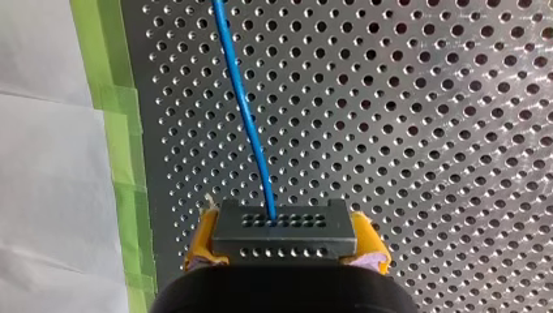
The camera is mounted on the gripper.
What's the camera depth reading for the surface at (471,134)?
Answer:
32 centimeters.
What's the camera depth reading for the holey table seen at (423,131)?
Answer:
33 centimeters.
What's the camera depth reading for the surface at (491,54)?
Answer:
29 centimeters.
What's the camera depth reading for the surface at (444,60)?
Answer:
30 centimeters.
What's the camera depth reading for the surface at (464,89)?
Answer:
31 centimeters.
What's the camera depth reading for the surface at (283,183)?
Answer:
38 centimeters.
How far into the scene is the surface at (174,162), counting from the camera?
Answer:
40 centimeters.
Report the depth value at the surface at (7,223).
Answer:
53 centimeters.
